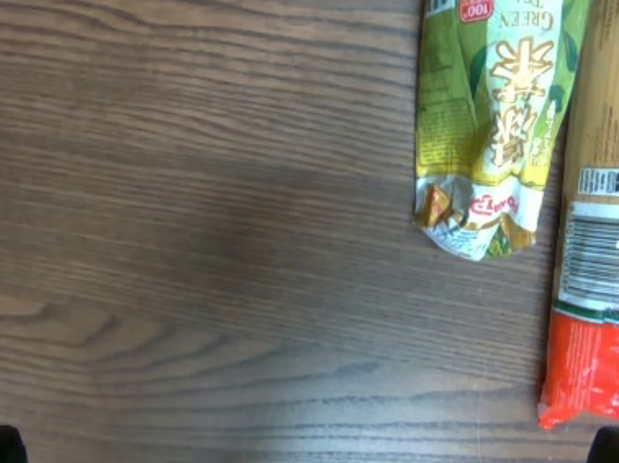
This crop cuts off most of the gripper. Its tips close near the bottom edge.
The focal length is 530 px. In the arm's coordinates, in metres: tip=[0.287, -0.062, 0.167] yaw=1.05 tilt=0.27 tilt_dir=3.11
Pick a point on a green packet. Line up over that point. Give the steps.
Green packet: pixel (503, 20)
Going straight down, the gripper lands at: (341, 262)
Gap right in the picture ≈ 0.057 m
Gap up in the picture ≈ 0.100 m
Picture right, in the arm's axes = (cos(yaw), sin(yaw)) = (cos(1.05), sin(1.05)) = (0.498, 0.867)
Picture up, in the arm's axes = (-sin(yaw), cos(yaw)) = (-0.867, 0.498)
Move = gap right * picture right + gap up * picture up = 0.057 * (0.498, 0.867) + 0.100 * (-0.867, 0.498) = (-0.058, 0.099) m
Goal = tip + move = (0.287, -0.062) + (-0.058, 0.099) = (0.229, 0.037) m
Length of the move = sqrt((-0.058)^2 + 0.099^2) = 0.115 m
Lined up before the move (within 0.02 m)? 0.115 >= 0.02, so no
